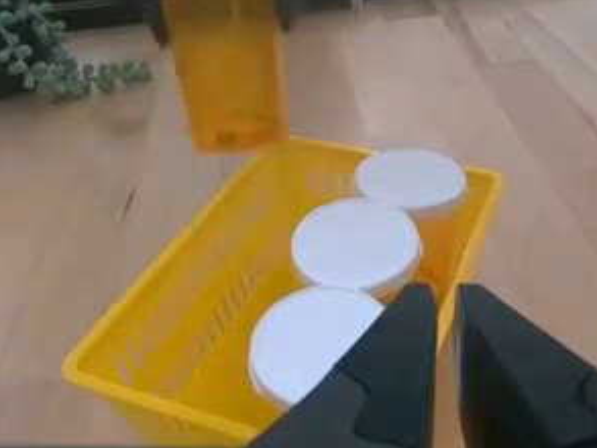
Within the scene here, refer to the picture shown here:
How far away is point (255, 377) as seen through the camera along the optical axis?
193mm

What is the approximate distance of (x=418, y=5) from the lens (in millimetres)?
593

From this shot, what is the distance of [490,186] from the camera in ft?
0.920

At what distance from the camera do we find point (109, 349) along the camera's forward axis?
0.236m

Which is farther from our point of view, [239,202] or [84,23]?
[84,23]

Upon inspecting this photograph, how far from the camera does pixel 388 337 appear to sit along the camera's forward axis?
0.270ft

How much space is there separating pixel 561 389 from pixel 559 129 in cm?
37.6

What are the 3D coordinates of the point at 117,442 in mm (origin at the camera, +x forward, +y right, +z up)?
(269, -69, -85)

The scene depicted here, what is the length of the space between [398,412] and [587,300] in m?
0.261

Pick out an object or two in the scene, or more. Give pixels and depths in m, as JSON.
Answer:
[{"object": "bottle", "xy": [227, 51], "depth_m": 0.263}]

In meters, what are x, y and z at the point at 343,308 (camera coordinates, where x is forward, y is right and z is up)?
(0.209, 0.015, -0.027)

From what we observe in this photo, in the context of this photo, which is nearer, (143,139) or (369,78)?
(143,139)

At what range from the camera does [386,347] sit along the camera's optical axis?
0.079 meters

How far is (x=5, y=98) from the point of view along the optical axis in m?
0.522

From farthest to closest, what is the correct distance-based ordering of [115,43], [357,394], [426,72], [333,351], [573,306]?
1. [115,43]
2. [426,72]
3. [573,306]
4. [333,351]
5. [357,394]

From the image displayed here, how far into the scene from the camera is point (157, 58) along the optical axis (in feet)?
1.817
